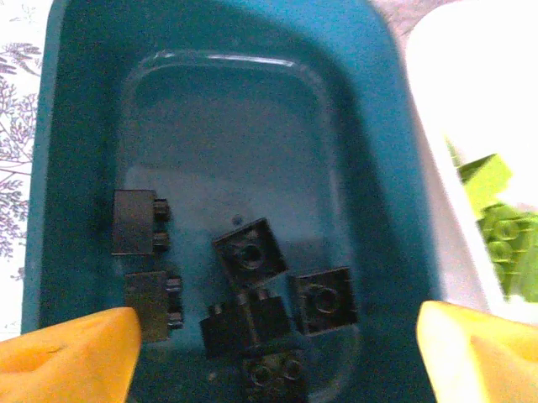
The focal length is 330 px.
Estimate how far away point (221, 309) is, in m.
0.165
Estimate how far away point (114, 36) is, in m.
0.171
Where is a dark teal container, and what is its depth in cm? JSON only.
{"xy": [253, 109], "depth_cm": 21.2}
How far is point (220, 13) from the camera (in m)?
0.184
